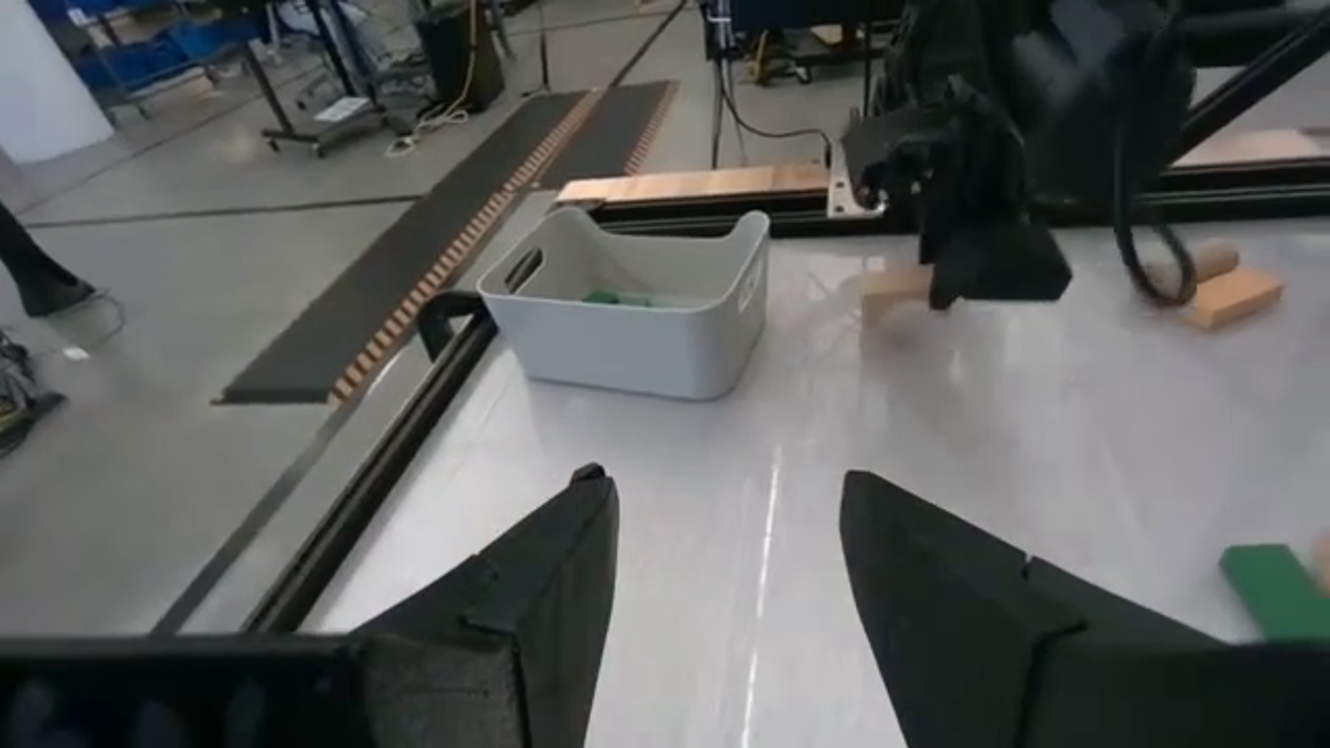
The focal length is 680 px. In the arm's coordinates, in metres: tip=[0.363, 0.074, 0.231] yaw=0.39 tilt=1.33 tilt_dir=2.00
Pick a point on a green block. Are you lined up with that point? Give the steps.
Green block: at (1272, 582)
Where the gripper would land, going straight down: below the image
Gap right in the image ~ 0.228 m
Gap up in the image ~ 0.117 m
Image right, in the arm's axes = (cos(yaw), sin(yaw)) = (cos(0.39), sin(0.39)) = (0.925, 0.380)
Image up, in the arm's axes = (-sin(yaw), cos(yaw)) = (-0.380, 0.925)
Move = gap right * image right + gap up * image up = 0.228 * (0.925, 0.380) + 0.117 * (-0.380, 0.925) = (0.166, 0.195) m
Goal = tip + move = (0.363, 0.074) + (0.166, 0.195) = (0.529, 0.269) m
Distance to move = sqrt(0.166**2 + 0.195**2) = 0.256 m
Lined up (within 0.02 m)? 0.256 >= 0.02, so no
